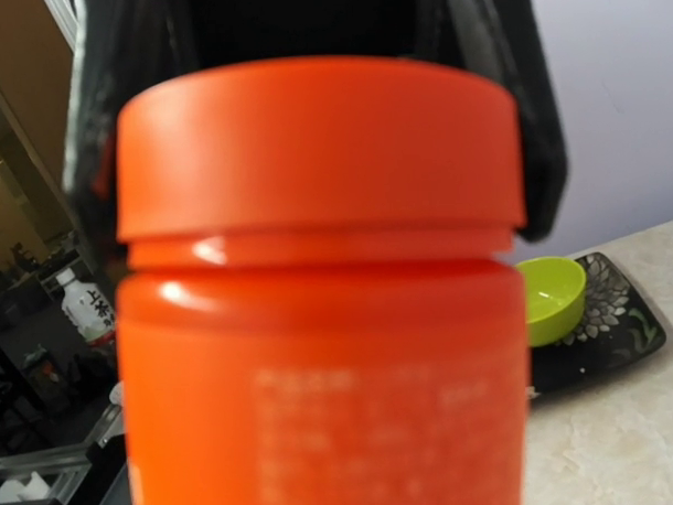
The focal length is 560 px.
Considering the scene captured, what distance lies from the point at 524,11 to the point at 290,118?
4.9 cm

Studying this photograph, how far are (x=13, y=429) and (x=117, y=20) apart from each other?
3.141 meters

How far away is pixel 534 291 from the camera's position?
0.590 metres

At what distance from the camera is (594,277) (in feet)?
1.902

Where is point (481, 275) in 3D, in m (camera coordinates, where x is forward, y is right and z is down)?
(0.062, 0.016, 0.003)

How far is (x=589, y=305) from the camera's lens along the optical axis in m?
0.555

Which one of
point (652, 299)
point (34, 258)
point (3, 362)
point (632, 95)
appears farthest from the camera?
point (34, 258)

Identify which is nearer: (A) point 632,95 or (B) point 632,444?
(B) point 632,444

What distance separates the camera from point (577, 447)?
42.6 centimetres

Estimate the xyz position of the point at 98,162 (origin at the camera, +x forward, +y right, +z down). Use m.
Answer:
(0.067, -0.030, -0.011)

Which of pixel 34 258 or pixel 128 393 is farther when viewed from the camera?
pixel 34 258

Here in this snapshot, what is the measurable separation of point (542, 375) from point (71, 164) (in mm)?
505

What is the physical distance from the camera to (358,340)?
0.176 ft

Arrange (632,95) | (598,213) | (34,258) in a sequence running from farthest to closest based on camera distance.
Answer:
1. (34,258)
2. (598,213)
3. (632,95)

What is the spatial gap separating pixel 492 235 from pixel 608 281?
56.5 cm

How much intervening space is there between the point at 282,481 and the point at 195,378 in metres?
0.013

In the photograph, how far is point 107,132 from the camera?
70 millimetres

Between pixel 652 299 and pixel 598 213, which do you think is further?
pixel 598 213

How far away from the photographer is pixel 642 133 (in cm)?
63.0

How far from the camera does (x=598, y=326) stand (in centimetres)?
52.4

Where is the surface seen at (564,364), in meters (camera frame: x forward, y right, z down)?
(0.503, 0.214, 0.105)

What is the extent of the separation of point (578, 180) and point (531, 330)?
0.262 metres

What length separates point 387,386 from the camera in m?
0.051
